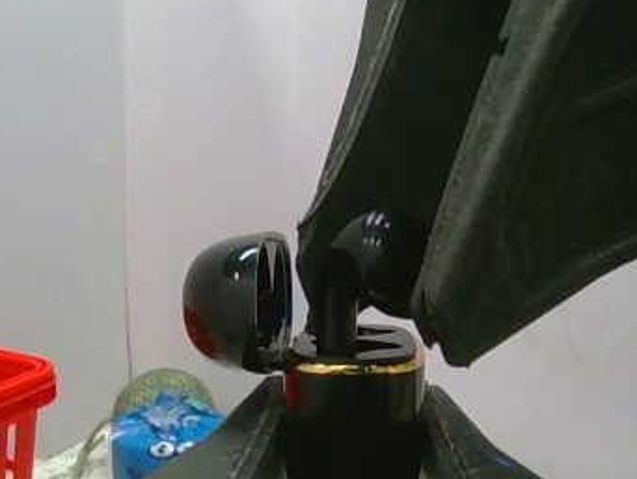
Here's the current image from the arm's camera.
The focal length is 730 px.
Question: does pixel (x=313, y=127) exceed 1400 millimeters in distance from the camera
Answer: No.

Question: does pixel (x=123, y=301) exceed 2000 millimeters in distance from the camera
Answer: No.

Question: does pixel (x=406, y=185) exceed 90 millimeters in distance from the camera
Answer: Yes.

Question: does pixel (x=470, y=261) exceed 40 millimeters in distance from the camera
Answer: Yes.

